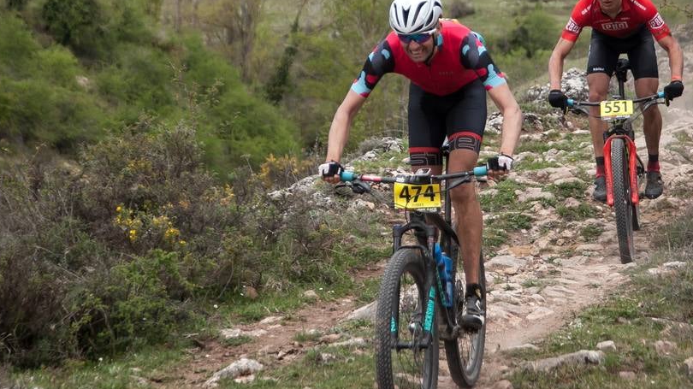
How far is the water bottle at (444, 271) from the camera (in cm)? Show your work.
Edges: (439, 243), (449, 308)
Actual span ~ 36.6 cm
Span in pixels = sqrt((449 - 439)**2 + (308 - 243)**2) = 66 px
Focal length ~ 840 px
Depth = focal length * actual span / span in pixels = 840 * 36.6 / 66 = 465.8 cm
